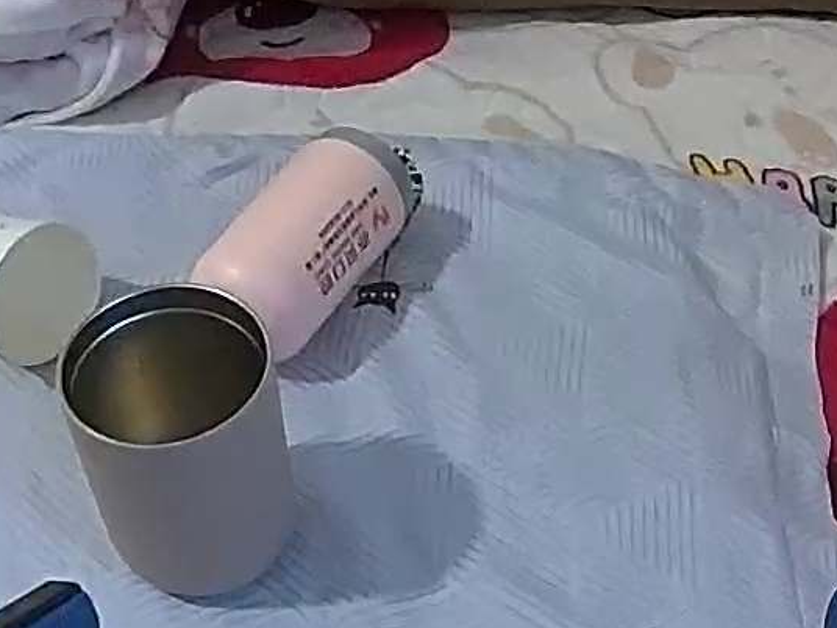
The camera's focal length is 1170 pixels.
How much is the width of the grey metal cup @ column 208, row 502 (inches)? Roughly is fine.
3 in
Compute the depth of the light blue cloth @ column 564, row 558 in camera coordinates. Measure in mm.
459 mm
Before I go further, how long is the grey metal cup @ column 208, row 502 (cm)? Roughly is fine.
12 cm
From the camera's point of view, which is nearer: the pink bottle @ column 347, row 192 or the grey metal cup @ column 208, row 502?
the grey metal cup
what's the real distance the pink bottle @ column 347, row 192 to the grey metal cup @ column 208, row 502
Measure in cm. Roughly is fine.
18 cm
